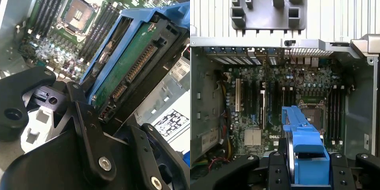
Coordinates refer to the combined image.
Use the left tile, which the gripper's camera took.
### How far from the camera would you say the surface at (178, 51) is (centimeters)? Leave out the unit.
8.8

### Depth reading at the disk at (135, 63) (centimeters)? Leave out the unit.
9.5

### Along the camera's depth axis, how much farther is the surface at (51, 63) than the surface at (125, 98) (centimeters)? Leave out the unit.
31.1

